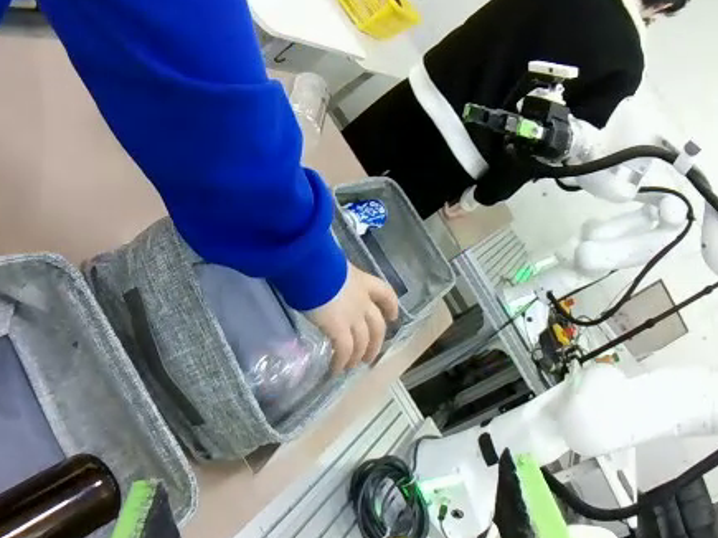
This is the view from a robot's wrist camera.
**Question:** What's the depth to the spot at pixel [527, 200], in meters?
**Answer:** 3.270 m or so.

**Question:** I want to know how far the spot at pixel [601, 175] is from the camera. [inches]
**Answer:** 36.3 in from the camera.

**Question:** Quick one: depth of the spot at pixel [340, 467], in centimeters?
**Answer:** Depth: 87.6 cm.

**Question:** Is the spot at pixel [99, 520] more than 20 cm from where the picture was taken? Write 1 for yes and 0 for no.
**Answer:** 1

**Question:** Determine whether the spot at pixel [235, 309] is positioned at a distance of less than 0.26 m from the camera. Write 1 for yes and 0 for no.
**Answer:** 0

